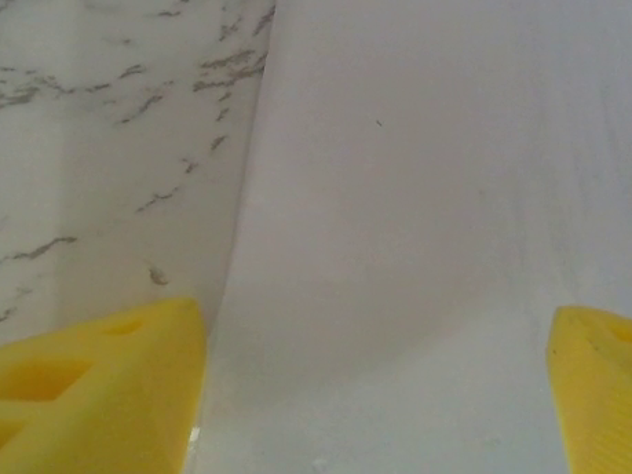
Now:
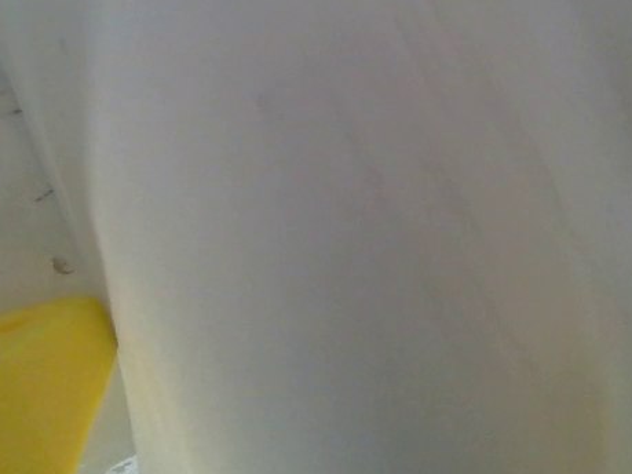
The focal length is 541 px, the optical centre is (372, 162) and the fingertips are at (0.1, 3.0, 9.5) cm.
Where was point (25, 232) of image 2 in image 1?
[125, 241]
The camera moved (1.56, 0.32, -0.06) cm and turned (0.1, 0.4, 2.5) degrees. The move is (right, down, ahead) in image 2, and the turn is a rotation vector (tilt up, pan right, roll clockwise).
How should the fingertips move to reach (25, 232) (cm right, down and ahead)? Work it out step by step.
Match in image 1: (125, 241)
Lens distortion: small
Corrected for the turn = (125, 241) rotated by (-0.1, -0.4, -2.5) degrees = (124, 253)
Shift in x = 124 − 25 = 99 px
Pixels from centre = 124 − 372 = -248 px
Depth = (focal length × move right − pixels from centre × move ahead) / shift = (541 × 1.56 − (-248) × (-0.06)) / 99 = (843.96 − 14.88) / 99 = 829.08 / 99 = 8.4 cm
Right of the camera = (x − centre x) × depth / focal length = (25 − 372) × 8.4 / 541 = -5.4 cm
Down from the camera = (y − centre y) × depth / focal length = (232 − 162) × 8.4 / 541 = 1.1 cm
Offset = (right, down, depth) − fingertips = (-5.4, 1.1, 8.4) − (0.1, 3.0, 9.5) = (-5.5, -1.9, -1.1) cm
Would closing now pinch that exact spot? no
